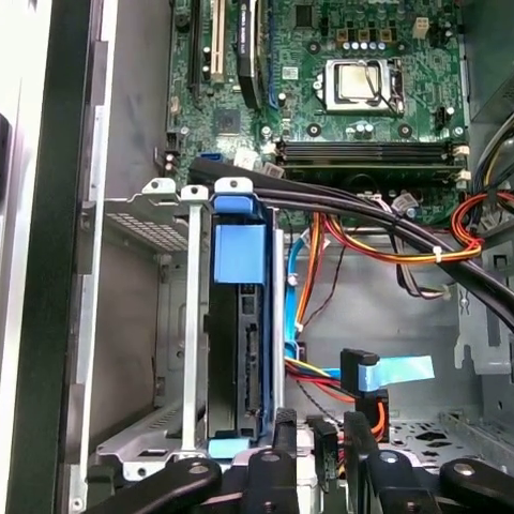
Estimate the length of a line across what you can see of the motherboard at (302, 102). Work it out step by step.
Real size ≈ 24.3 cm
Endpoints: (169, 96), (462, 111)
Size in pixels = √((462 − 169)² + (111 − 96)²) = 293 px
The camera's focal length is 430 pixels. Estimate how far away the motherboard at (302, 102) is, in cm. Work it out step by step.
Depth = focal length × real size ÷ size in pixels = 430 × 24.3 ÷ 293 = 35.7 cm
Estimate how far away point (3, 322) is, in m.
0.339
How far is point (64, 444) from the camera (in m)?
0.164
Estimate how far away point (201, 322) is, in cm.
19.2
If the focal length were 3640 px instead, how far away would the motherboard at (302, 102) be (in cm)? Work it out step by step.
Depth = focal length × real size ÷ size in pixels = 3640 × 24.3 ÷ 293 = 301.9 cm
